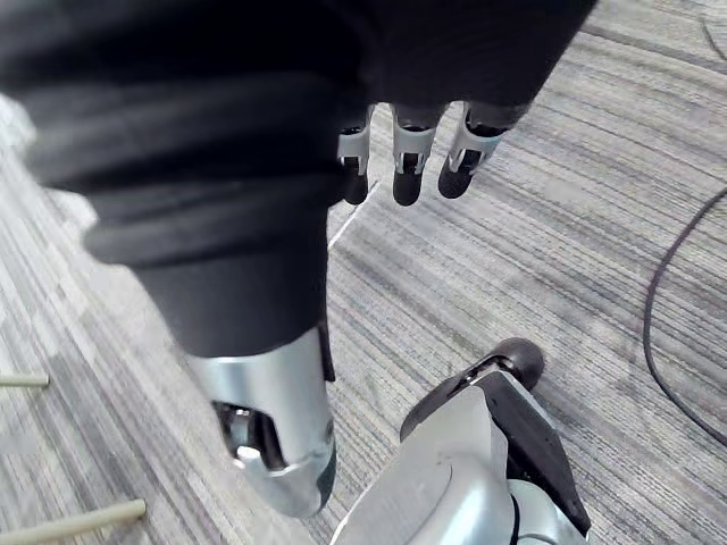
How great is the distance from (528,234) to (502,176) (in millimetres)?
96

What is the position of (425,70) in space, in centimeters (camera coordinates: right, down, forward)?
(1.5, -4.5, 7.1)

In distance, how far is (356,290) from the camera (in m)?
0.52

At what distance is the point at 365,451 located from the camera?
0.45 metres

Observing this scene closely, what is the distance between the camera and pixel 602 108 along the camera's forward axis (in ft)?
1.53

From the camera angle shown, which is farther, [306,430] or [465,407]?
[465,407]

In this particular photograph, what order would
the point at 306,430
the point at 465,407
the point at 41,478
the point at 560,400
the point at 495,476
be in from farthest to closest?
the point at 41,478 → the point at 560,400 → the point at 465,407 → the point at 495,476 → the point at 306,430

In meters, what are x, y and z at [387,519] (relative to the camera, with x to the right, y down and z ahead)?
(0.014, 0.099, 0.144)

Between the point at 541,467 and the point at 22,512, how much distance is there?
0.88 metres

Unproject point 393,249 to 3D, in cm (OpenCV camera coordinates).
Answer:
(6.0, -5.4, 51.9)

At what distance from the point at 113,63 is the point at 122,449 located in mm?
712

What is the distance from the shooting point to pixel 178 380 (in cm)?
57.6

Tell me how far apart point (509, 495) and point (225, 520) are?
0.48m

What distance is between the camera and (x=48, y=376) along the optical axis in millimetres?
688

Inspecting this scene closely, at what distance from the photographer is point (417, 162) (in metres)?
0.16

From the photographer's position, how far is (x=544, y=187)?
0.47 meters

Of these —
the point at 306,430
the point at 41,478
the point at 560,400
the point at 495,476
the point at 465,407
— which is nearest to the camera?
the point at 306,430

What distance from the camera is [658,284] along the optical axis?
395 mm

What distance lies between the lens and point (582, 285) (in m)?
0.42

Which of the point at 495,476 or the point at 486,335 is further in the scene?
the point at 486,335

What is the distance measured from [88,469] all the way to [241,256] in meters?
0.76

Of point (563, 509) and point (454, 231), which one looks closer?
point (563, 509)

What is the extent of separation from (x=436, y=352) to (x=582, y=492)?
21.4cm
